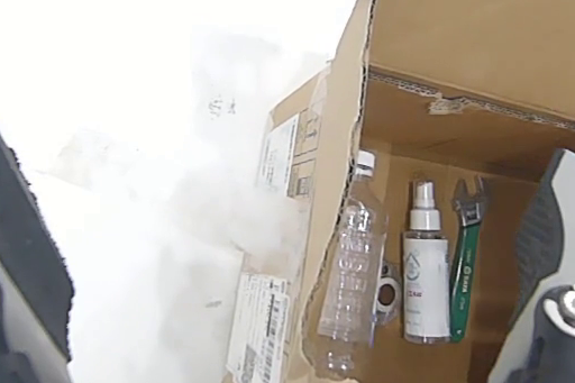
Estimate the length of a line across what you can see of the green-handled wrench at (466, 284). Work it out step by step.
True size ≈ 12.8 cm
Opposite edges: (465, 333), (470, 195)
Apparent size = √((470 − 465)² + (333 − 195)²) = 138 px
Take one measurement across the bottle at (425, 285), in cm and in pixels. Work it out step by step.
True size ≈ 13.9 cm
Opposite edges: (424, 180), (426, 343)
Apparent size = √((426 − 424)² + (343 − 180)²) = 163 px
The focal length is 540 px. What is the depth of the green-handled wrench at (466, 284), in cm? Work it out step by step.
Depth = focal length × true size ÷ apparent size = 540 × 12.8 ÷ 138 = 50.1 cm
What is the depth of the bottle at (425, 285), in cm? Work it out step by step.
Depth = focal length × true size ÷ apparent size = 540 × 13.9 ÷ 163 = 46.0 cm
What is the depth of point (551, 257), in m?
0.096
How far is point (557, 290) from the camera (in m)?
0.084
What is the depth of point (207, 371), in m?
0.436
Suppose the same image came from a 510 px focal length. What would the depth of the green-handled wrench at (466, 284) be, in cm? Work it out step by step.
Depth = focal length × true size ÷ apparent size = 510 × 12.8 ÷ 138 = 47.3 cm
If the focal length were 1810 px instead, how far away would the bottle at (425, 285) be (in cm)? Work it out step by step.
Depth = focal length × true size ÷ apparent size = 1810 × 13.9 ÷ 163 = 154.3 cm
